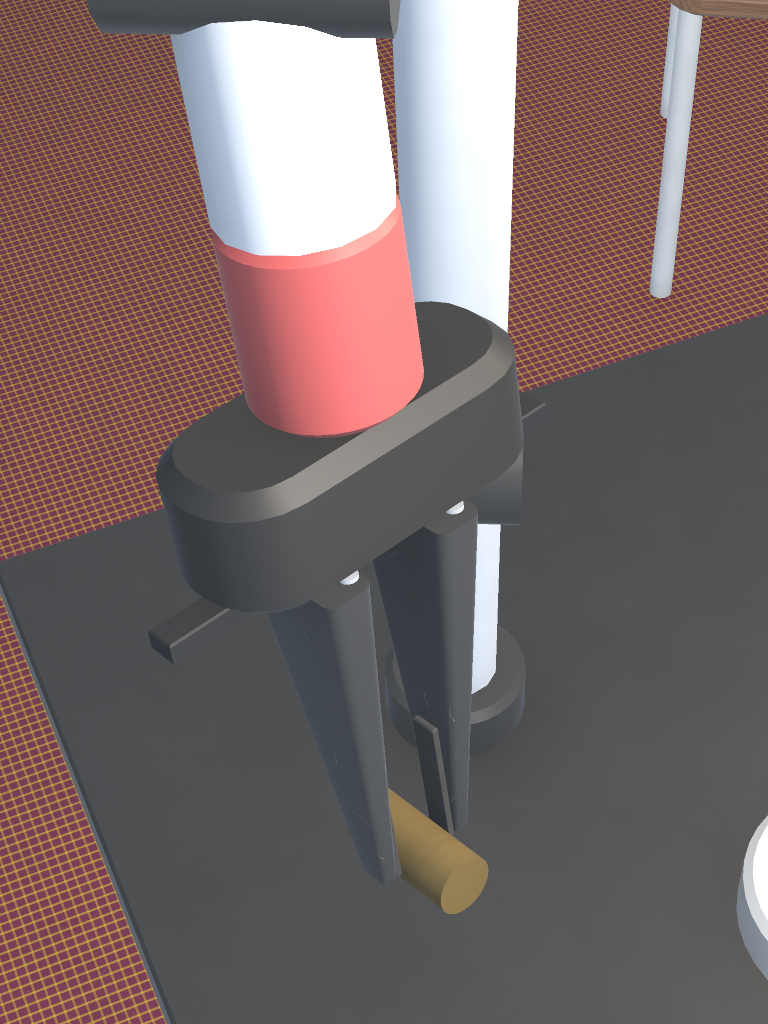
| depth at the cylinder at (435, 859) | 2 feet |
| farther of pixel (485, 573) and pixel (743, 7) | pixel (743, 7) |
| viewer distance to pixel (12, 229) | 9 feet |
| farther object (pixel (586, 306) | pixel (93, 951)) | pixel (586, 306) |
| pixel (504, 194) camera depth | 2 feet |
| pixel (629, 549) depth value | 4 feet |
| 3D distance between the cylinder at (435, 859) and pixel (743, 7) | 6 feet |
